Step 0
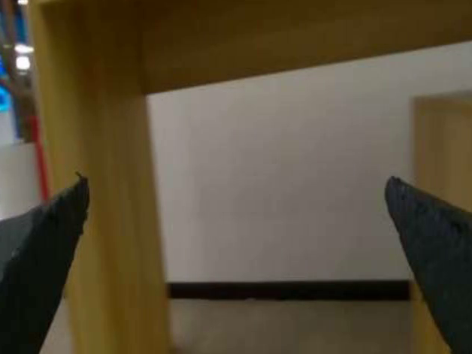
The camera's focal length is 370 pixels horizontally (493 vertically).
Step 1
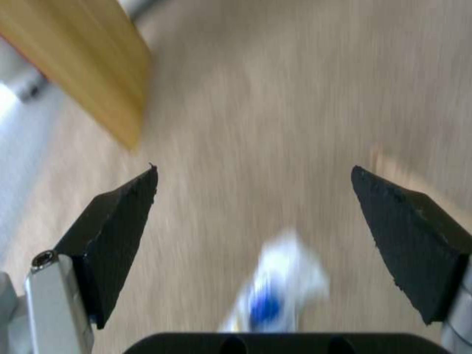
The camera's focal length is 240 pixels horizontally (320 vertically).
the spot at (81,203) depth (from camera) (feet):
1.9
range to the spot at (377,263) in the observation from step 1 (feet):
0.9
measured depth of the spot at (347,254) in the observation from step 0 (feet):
4.1
